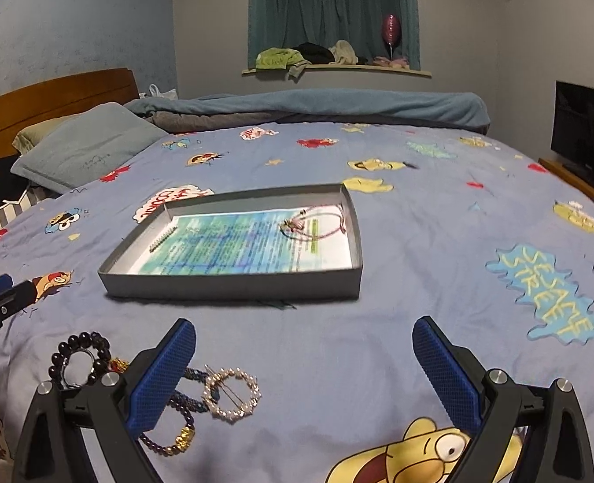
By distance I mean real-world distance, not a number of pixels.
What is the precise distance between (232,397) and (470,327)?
196mm

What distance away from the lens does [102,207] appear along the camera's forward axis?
495 millimetres

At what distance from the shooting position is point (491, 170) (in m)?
0.524

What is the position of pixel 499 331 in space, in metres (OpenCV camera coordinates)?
(0.175, 0.077, 0.176)

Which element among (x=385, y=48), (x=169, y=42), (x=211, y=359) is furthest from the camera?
(x=385, y=48)

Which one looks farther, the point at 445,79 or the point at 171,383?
the point at 445,79

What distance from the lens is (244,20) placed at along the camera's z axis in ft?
5.665

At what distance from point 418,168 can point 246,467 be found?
59.2 cm

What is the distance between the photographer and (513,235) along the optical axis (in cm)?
28.7

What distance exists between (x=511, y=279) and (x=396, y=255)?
13.8cm

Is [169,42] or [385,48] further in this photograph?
[385,48]

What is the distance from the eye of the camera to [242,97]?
3.812ft

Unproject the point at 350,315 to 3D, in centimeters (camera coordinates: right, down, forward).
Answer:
(4.5, 6.2, 21.8)

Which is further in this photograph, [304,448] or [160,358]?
[304,448]

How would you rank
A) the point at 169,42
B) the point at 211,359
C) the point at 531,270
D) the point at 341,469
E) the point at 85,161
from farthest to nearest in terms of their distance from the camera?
1. the point at 169,42
2. the point at 85,161
3. the point at 531,270
4. the point at 211,359
5. the point at 341,469

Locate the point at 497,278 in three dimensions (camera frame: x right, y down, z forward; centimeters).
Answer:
(21.3, 3.9, 22.9)

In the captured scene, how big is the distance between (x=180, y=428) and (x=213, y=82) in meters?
2.572

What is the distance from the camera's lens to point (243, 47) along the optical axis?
1876 mm

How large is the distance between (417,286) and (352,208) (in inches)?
4.72

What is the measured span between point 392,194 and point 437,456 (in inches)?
15.08

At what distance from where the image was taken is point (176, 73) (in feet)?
6.584

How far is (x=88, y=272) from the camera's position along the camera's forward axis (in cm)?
30.9

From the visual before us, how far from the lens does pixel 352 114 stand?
107.2 cm
